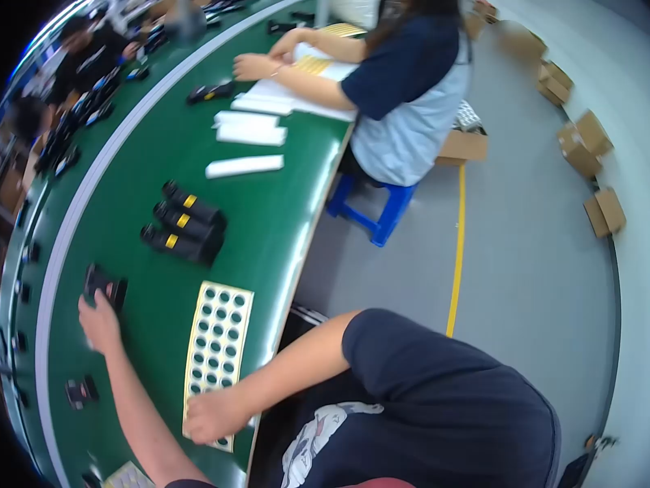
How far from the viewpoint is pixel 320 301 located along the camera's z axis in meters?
1.16

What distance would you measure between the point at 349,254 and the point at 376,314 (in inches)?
36.24

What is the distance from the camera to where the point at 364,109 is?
0.52m

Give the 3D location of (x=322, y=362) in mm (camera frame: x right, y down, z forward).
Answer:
(-6, 165, 322)

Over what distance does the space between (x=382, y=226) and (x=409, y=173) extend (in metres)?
0.42

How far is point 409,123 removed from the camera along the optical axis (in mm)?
598

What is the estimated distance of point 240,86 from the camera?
2.045 feet

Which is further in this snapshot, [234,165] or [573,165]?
[573,165]

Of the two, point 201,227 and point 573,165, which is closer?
point 201,227

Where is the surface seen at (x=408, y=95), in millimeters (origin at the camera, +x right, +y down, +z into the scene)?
(184, -350, 484)

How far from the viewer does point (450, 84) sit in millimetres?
448

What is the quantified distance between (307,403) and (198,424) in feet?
0.83

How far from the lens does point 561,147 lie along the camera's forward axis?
1.56 meters

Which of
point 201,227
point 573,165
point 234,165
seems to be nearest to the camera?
point 201,227

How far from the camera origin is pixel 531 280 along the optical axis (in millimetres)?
1113

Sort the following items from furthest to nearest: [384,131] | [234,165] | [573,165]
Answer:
[573,165] > [384,131] > [234,165]

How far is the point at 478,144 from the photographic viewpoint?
58.68 inches

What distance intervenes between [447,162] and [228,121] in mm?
1490

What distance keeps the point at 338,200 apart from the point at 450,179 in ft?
2.60

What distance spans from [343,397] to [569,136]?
300.2 cm

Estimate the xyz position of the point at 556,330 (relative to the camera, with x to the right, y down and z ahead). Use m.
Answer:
(1.408, 0.531, 0.958)

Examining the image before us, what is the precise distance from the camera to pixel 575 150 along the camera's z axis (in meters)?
1.48
